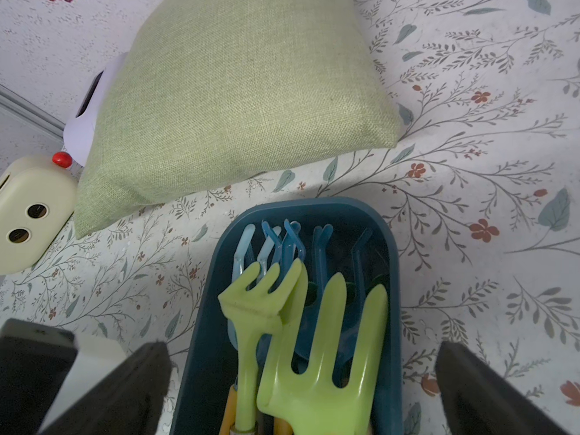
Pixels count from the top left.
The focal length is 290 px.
Tell me how far the end effector's fingertips are from the dark teal storage box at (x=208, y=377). Answer in a sentence.
The Euclidean distance from the gripper fingertips to the dark teal storage box is 7.2 inches.

From the wrist camera view, how far is the green pillow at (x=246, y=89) from the fingertips? Answer in a sentence.
The gap between the jaw tips and the green pillow is about 8.9 inches.

